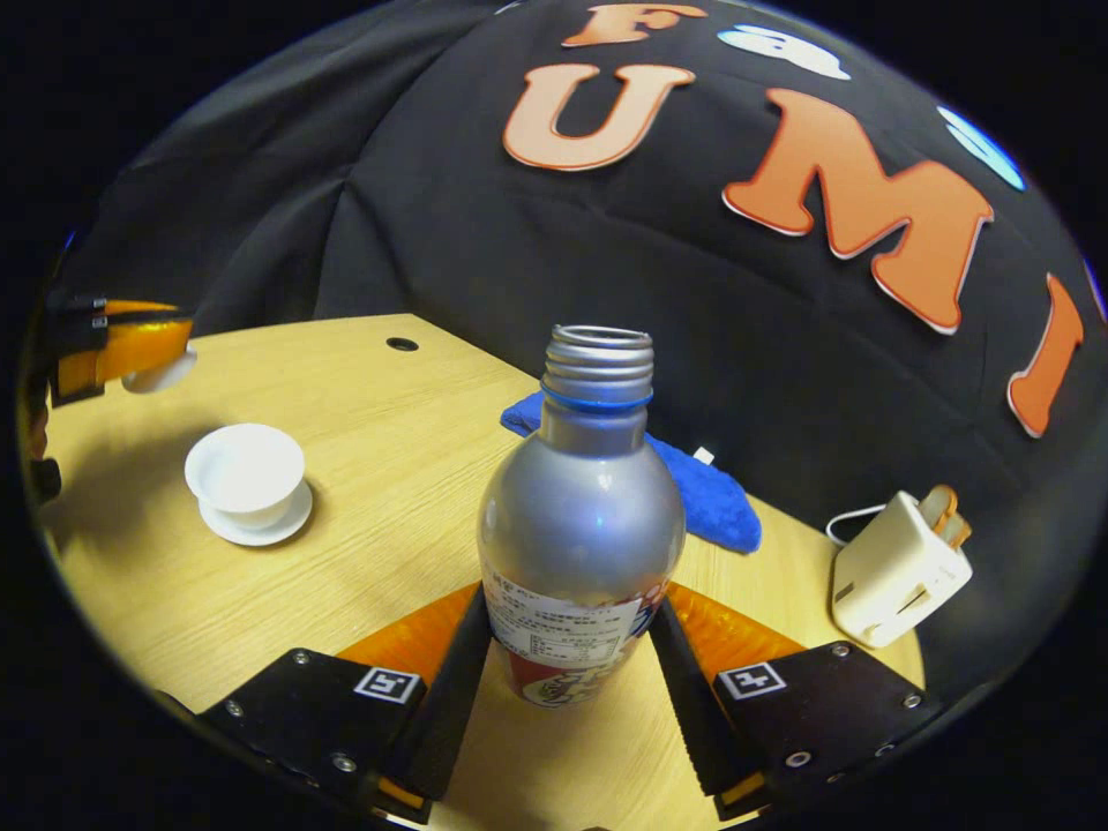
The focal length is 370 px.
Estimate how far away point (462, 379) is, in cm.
48.4
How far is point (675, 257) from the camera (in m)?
0.400
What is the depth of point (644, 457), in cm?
9.2
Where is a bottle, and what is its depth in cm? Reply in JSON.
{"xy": [584, 506], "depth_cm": 8.2}
